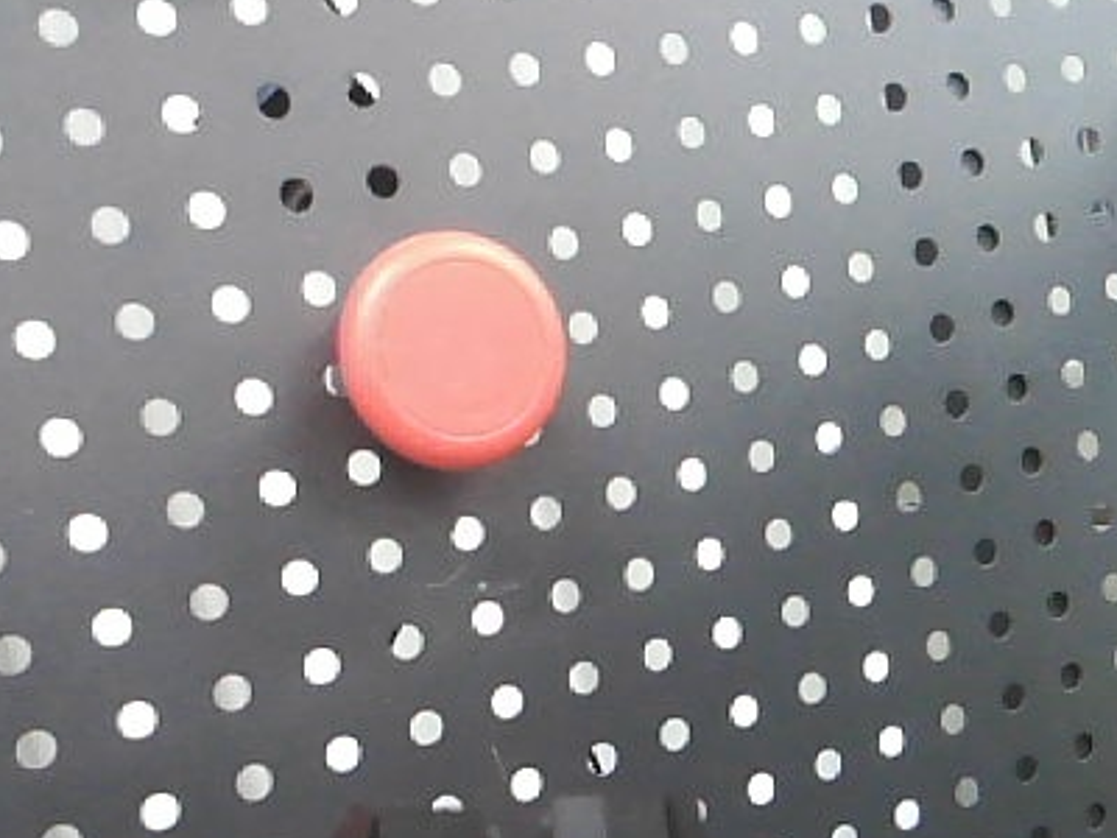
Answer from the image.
i need the depth for the red button
I need it in meters. A rough figure will do.
approximately 0.23 m
Does the red button measure less than 0.02 m from side to side?
no
